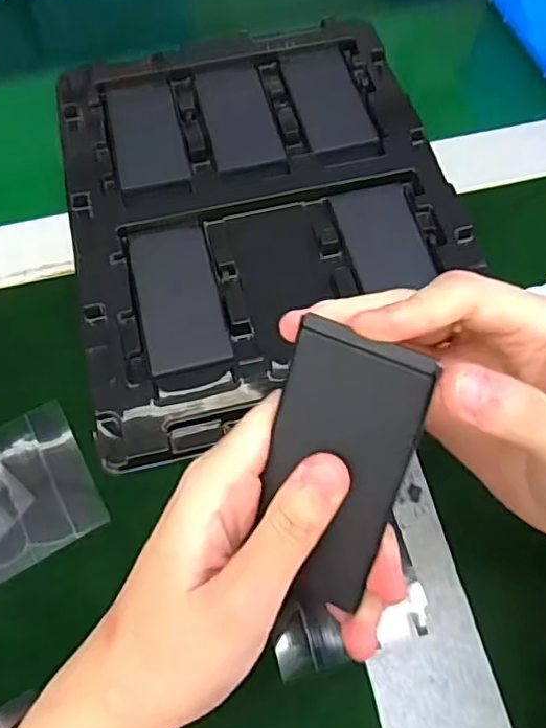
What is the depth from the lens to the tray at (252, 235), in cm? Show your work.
Edge pixels: (78, 309), (475, 232)
True size across the view: about 24.2 cm
Size in the image = sqrt((475 - 78)^2 + (309 - 232)^2) = 404 px
Focal length: about 620 px
Distance = focal length * true size / size in the image = 620 * 24.2 / 404 = 37.1 cm
